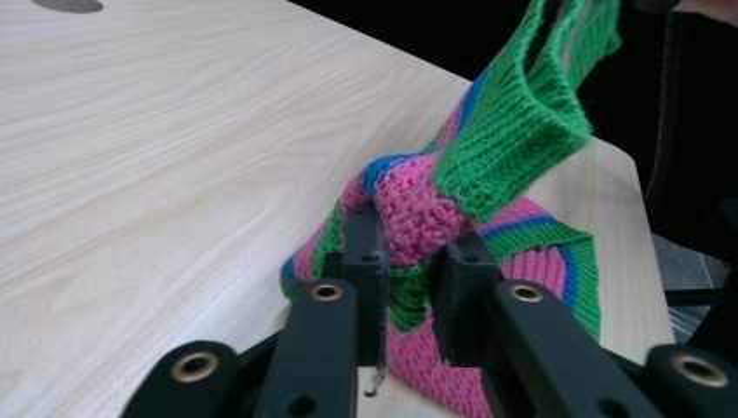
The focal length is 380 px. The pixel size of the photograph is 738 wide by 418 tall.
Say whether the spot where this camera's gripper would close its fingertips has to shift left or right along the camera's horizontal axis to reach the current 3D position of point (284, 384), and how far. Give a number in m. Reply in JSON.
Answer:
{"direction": "left", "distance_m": 0.021}

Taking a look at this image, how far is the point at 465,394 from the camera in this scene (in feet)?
0.461

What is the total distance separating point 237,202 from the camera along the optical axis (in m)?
0.200

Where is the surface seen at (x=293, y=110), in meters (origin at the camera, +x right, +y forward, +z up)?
(-0.058, 0.288, 0.075)

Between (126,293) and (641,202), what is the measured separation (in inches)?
15.04

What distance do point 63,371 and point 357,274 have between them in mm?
116

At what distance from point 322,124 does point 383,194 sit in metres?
0.204

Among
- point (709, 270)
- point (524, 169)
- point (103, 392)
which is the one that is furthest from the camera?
point (709, 270)

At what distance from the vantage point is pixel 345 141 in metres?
0.274

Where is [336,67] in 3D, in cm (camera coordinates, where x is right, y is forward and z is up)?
(-3.2, 37.4, 14.1)

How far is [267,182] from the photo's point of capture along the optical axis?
21.9cm

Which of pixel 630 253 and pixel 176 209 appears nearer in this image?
pixel 176 209

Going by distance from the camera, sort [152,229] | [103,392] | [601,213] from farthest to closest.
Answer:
[601,213] > [152,229] > [103,392]

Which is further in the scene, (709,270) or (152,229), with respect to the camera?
(709,270)

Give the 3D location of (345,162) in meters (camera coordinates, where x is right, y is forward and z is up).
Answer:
(-0.016, 0.256, 0.031)

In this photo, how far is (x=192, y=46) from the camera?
1.071 feet

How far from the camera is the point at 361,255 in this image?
0.079 m

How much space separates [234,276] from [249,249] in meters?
0.017

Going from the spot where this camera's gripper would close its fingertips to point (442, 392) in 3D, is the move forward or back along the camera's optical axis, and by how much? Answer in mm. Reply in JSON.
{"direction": "forward", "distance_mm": 32}

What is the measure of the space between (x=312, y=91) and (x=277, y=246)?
180mm

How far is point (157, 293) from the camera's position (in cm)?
15.2

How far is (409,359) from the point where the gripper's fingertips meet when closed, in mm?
64

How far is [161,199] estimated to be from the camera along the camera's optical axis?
7.41 inches

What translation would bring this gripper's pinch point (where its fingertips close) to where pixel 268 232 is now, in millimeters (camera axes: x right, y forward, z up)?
(-60, 78, -4)

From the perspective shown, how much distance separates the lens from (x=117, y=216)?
0.174 metres

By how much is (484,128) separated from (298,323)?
54 mm

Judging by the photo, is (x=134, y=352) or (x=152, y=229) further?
(x=152, y=229)
